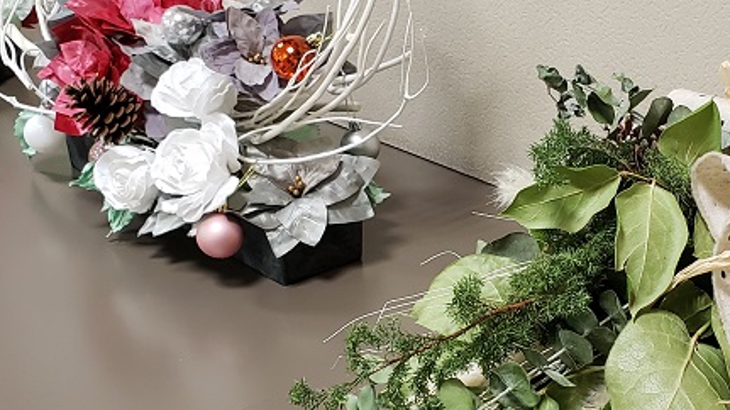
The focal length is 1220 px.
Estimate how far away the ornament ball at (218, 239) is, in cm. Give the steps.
Edge pixels: (193, 234), (243, 234)
True size: about 3.2 cm
Size in the image = 243 - 193 = 50 px
Distance from the camera = focal length * true size / size in the image = 1220 * 3.2 / 50 = 78.1 cm
